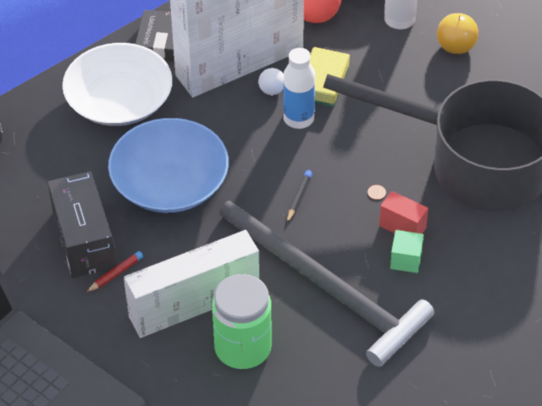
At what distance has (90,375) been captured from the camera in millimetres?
2158

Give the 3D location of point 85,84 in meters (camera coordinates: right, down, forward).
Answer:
(-0.278, -0.178, 2.480)

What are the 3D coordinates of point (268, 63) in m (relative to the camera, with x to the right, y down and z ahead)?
(-0.005, -0.212, 2.519)

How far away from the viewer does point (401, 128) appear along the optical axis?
244.1cm

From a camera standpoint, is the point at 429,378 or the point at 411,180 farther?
the point at 411,180

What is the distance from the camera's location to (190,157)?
2.40m

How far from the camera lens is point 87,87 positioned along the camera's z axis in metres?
2.48

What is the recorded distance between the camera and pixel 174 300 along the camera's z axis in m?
2.18

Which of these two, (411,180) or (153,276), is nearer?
(153,276)

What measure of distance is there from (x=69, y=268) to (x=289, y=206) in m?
0.32

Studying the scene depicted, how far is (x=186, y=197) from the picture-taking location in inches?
92.72

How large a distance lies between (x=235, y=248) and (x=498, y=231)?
1.273ft

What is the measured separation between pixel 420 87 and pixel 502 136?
153mm

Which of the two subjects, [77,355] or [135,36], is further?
[135,36]

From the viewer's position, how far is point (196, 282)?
217.2 cm

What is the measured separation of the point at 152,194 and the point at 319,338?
339 mm

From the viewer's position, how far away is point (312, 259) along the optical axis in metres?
2.26
